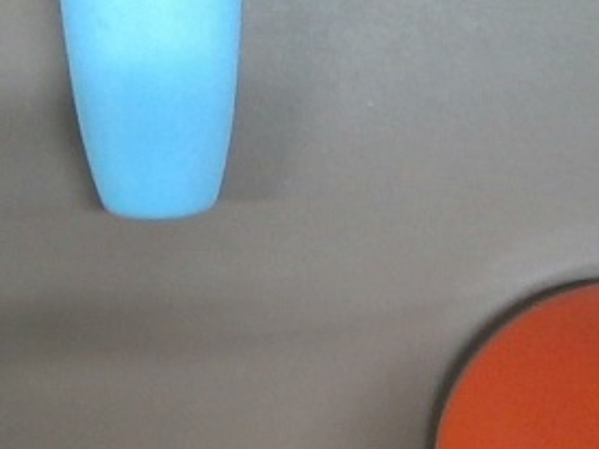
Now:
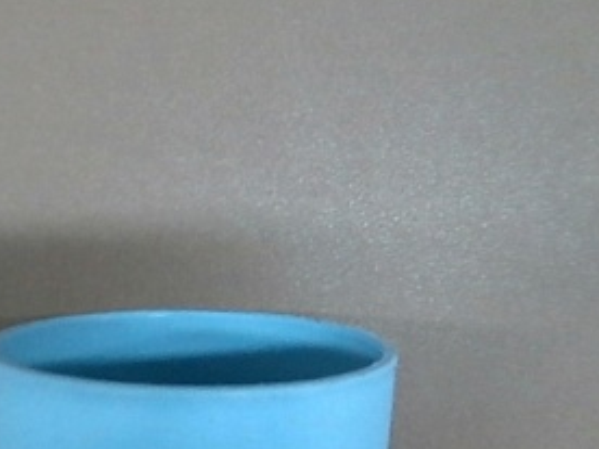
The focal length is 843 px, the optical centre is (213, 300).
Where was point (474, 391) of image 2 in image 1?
[311, 1]
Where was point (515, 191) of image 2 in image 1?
out of view
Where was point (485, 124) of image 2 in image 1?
out of view
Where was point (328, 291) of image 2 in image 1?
out of view
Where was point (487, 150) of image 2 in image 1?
out of view
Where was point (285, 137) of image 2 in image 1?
out of view
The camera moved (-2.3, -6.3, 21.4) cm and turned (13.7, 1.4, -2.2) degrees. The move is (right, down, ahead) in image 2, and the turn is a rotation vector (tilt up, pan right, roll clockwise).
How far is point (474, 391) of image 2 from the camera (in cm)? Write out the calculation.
Same point in image 1: (311, 1)
Lens distortion: small
With the camera's turn undone = (311, 1) rotated by (-13.7, -1.4, 2.2) degrees = (293, 218)
Shift in x = 293 - 474 = -181 px
Pixels from centre = 293 - 213 = 80 px
Depth = (focal length × move right - pixels from centre × move ahead) / shift = (843 × (-2.3) - 80 × 21.4) / (-181) = (-1938.9 - 1712) / (-181) = -3650.9 / (-181) = 20.2 cm
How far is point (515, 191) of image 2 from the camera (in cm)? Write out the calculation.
Same point in image 1: out of view, so can't triangulate
Estimated depth ≈ 19.8 cm
